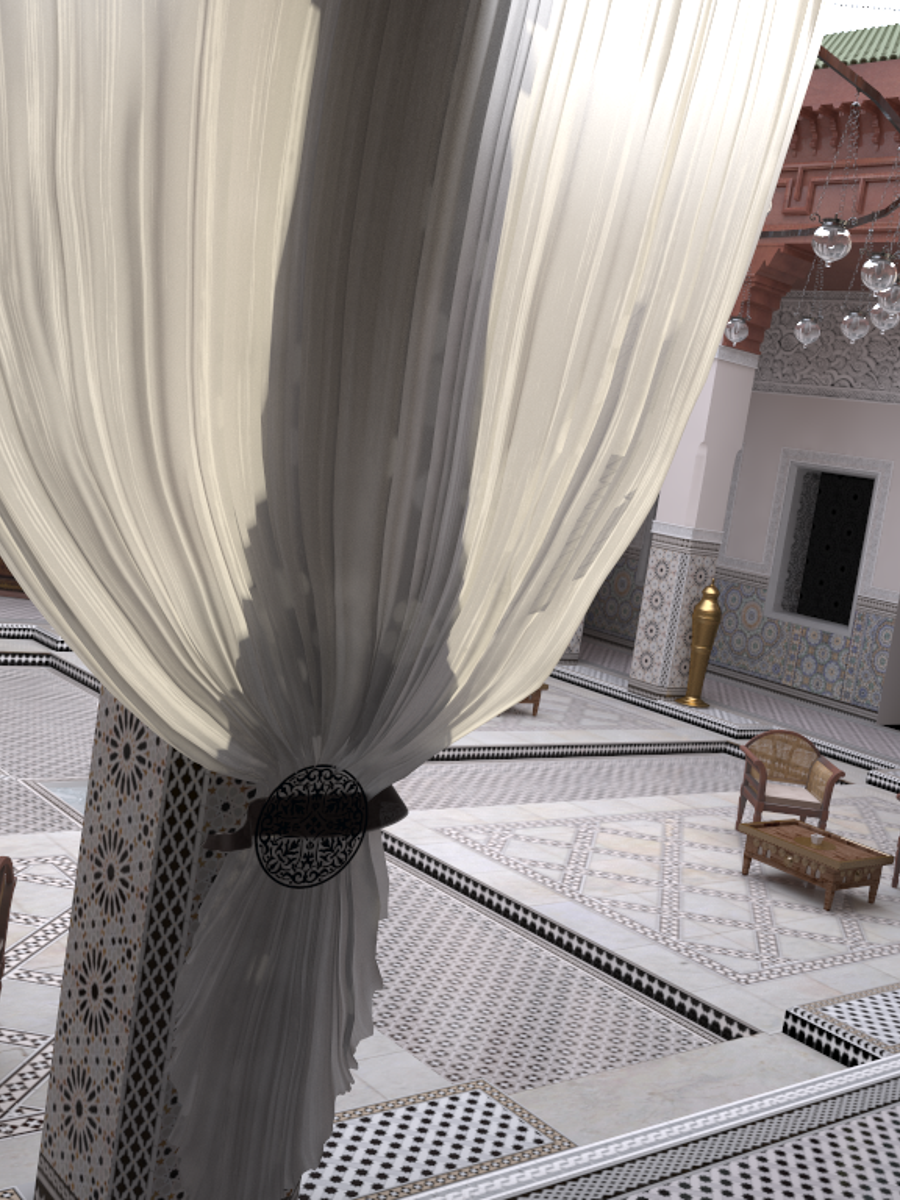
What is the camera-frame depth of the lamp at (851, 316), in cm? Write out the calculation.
Edges: (862, 244), (864, 340)
Actual size parallel to the image plane ≈ 27.1 cm
Size in the image = √((864 - 862)² + (340 - 244)²) = 96 px
Focal length ≈ 1390 px
Distance from the camera = focal length × actual size / size in the image = 1390 × 27.1 / 96 = 392.4 cm
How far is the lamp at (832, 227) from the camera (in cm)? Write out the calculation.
Edges: (851, 103), (840, 259)
Actual size parallel to the image plane ≈ 30.9 cm
Size in the image = √((851 - 840)² + (259 - 103)²) = 156 px
Distance from the camera = focal length × actual size / size in the image = 1390 × 30.9 / 156 = 275.3 cm
